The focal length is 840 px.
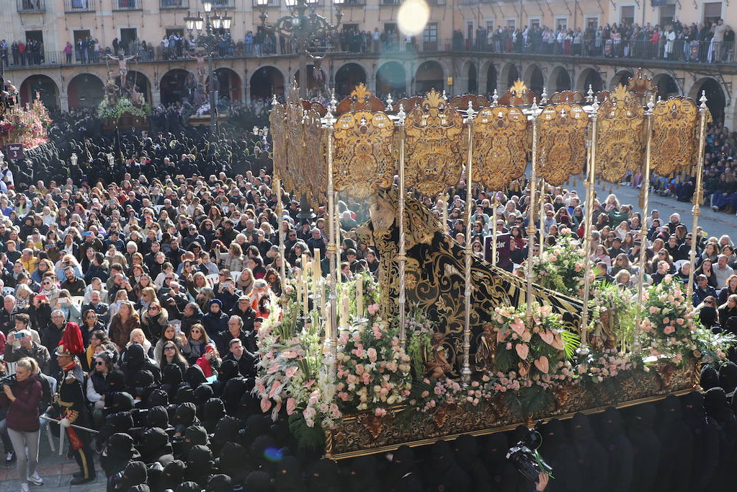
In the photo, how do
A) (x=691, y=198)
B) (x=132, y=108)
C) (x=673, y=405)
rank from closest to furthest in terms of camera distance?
(x=673, y=405)
(x=691, y=198)
(x=132, y=108)

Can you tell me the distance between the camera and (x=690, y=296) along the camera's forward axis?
785 centimetres

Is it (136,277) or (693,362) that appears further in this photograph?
(136,277)

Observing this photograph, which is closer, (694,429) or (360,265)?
(694,429)

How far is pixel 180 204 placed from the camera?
629 inches

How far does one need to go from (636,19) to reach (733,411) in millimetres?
27292

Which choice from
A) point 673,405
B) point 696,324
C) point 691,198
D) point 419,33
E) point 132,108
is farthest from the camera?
point 419,33

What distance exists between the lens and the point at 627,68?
3009 cm

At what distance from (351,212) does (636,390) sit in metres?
5.70

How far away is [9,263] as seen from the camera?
12465 mm

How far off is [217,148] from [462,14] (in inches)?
1002

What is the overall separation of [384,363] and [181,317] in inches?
170

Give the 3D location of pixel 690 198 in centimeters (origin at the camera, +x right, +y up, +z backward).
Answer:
(866, 128, -2285)

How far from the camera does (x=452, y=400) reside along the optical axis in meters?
6.86

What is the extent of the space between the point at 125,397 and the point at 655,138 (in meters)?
5.23

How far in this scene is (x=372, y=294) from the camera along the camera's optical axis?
816 cm

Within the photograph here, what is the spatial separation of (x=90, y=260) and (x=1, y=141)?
12863 mm

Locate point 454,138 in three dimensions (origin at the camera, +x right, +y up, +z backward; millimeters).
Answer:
(695, 861, -6792)

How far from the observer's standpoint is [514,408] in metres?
7.01

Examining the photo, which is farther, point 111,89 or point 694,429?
point 111,89

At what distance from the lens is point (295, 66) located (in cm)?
4342

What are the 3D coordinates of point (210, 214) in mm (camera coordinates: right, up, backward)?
(-2847, 565, -15027)

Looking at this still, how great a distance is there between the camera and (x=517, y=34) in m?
36.7
